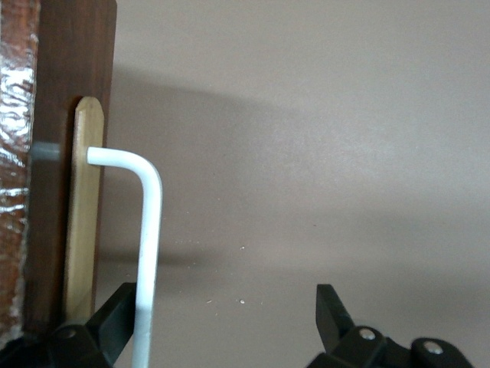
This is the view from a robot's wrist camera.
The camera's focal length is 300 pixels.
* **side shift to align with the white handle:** 55 millimeters to the left
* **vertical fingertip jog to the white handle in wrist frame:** 78 millimeters up
